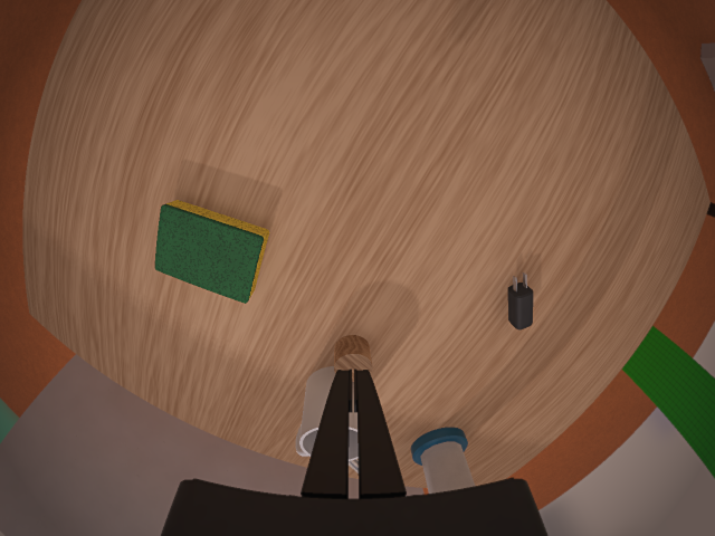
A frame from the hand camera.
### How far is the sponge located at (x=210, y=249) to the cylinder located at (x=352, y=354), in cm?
The distance of the sponge located at (x=210, y=249) from the cylinder located at (x=352, y=354) is about 16.2 centimetres.

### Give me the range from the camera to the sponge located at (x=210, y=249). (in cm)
The sponge located at (x=210, y=249) is at a depth of 22.7 centimetres.

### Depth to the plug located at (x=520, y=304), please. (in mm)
The plug located at (x=520, y=304) has a depth from the camera of 266 millimetres.

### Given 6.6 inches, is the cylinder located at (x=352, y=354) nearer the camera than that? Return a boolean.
false

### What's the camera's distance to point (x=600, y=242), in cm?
Along the camera's viewing axis, point (x=600, y=242) is 27.5 centimetres out.

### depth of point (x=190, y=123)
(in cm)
In this image, the depth of point (x=190, y=123) is roughly 20.9 centimetres.

